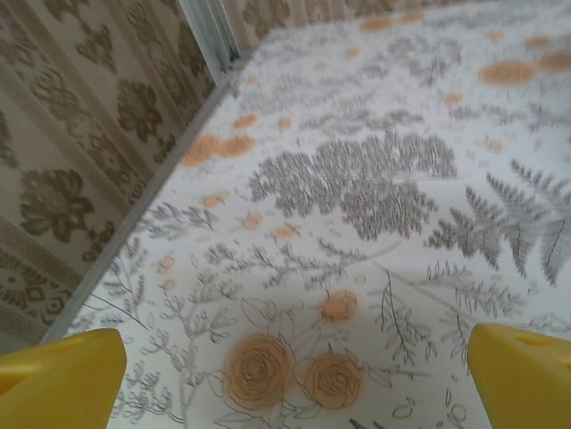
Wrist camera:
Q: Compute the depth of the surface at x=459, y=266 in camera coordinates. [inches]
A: The surface at x=459, y=266 sits about 7.6 inches away.
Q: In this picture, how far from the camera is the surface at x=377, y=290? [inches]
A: Depth: 7.8 inches.
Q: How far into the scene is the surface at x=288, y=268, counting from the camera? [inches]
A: Close to 8.7 inches.
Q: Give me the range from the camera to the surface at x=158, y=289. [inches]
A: About 9.4 inches from the camera.
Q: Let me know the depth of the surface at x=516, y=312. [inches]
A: It's 6.7 inches away.
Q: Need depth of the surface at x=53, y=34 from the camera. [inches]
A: The camera is 11.7 inches from the surface at x=53, y=34.
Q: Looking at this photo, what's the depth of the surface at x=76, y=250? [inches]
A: Roughly 12.8 inches from the viewpoint.
